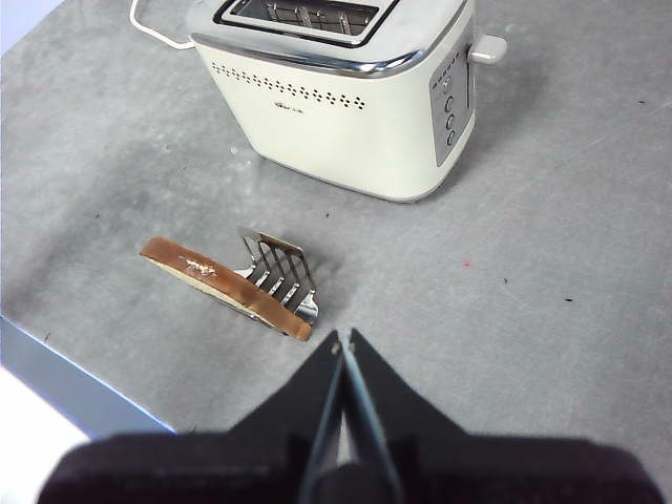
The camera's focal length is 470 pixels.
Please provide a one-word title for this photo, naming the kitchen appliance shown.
Toaster
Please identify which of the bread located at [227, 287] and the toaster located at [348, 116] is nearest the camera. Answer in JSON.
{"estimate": "bread"}
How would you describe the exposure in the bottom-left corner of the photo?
Bright and overexposed
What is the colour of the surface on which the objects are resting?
Grey
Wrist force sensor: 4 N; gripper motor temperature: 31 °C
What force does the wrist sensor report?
4 N
